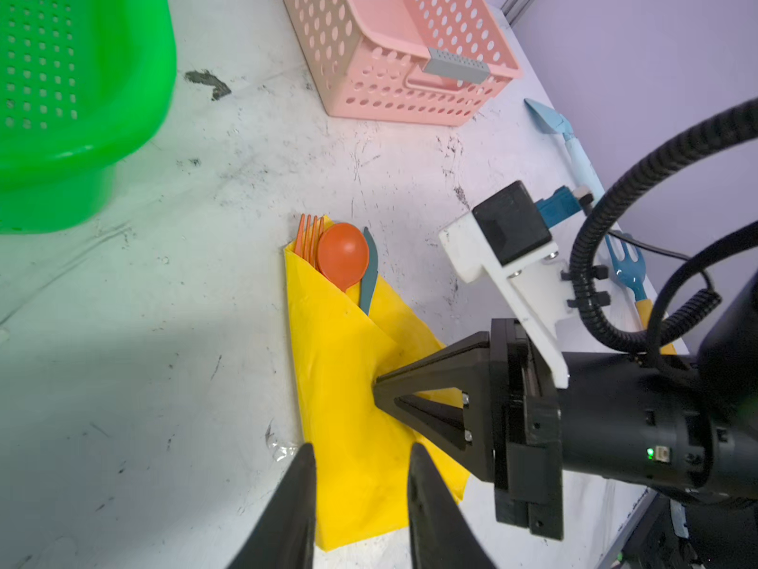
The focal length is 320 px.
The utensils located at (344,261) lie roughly 14.8 cm from the fingertips.
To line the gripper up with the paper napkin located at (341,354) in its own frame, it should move 1.4 cm left and 4.7 cm down.
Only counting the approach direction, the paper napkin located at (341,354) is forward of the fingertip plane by 10.6 cm.
